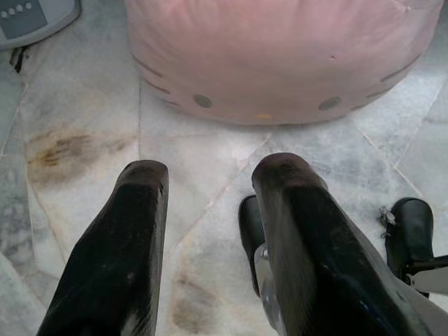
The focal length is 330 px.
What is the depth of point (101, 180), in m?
0.655
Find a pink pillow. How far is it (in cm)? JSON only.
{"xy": [241, 40], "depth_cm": 37.1}
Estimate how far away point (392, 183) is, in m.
0.578
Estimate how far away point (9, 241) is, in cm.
68.0
